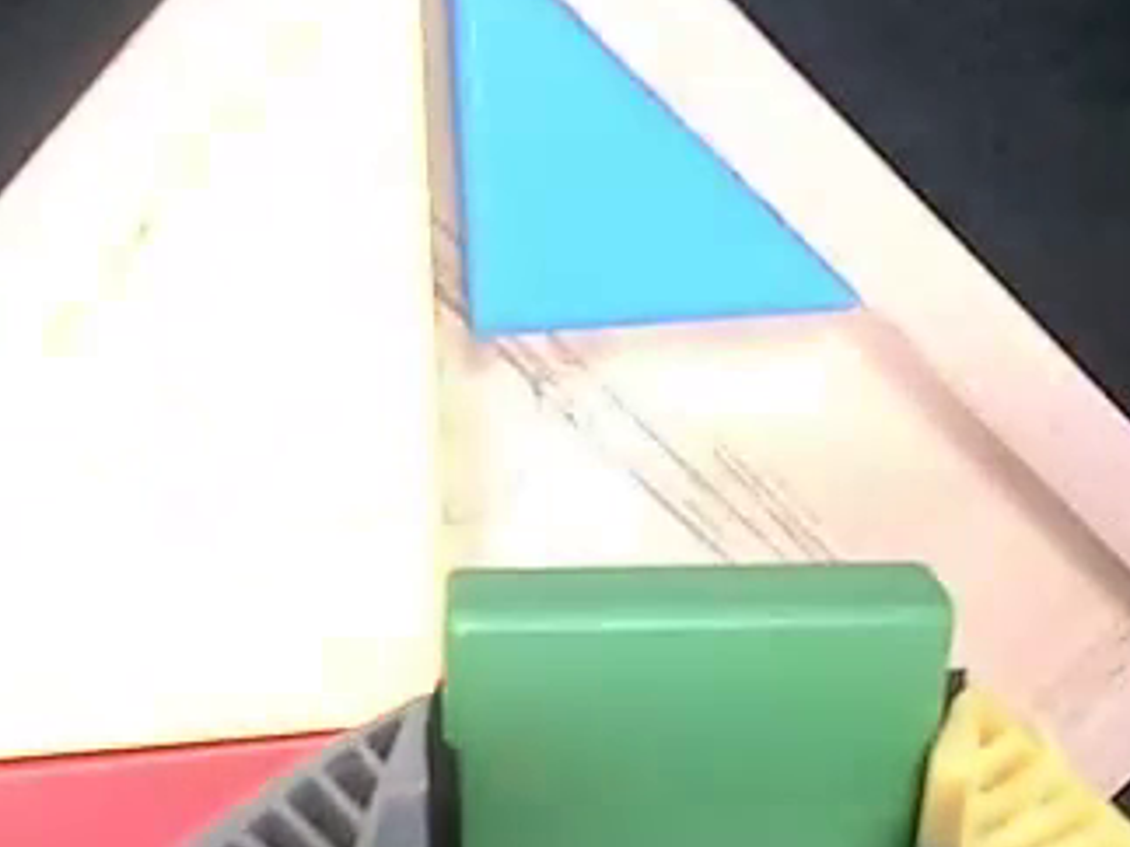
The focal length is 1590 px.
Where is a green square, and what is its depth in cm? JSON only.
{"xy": [690, 740], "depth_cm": 12.4}
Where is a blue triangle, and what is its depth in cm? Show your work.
Pixel: (571, 159)
Endpoints: (462, 293), (660, 95)
Apparent size = √((660 - 462)² + (293 - 95)²) = 280 px
Actual size ≈ 2.5 cm
Distance from the camera = focal length × actual size / apparent size = 1590 × 2.5 / 280 = 14.2 cm
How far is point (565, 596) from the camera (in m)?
0.12
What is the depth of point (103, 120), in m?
0.13
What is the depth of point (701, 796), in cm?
12.6
